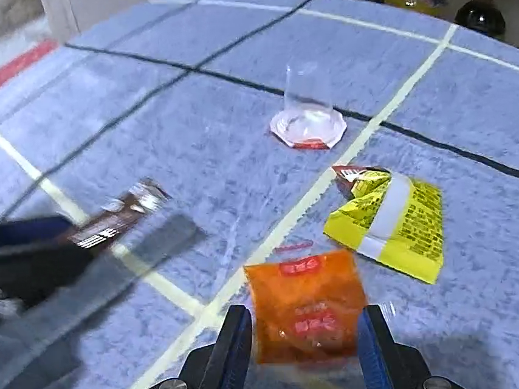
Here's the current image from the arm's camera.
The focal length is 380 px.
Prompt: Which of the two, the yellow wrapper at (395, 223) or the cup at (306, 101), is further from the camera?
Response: cup

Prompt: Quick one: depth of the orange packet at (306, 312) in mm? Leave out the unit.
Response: 144

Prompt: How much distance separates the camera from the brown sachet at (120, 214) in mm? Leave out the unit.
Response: 136

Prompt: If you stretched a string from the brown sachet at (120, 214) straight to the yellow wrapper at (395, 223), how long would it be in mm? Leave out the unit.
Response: 111

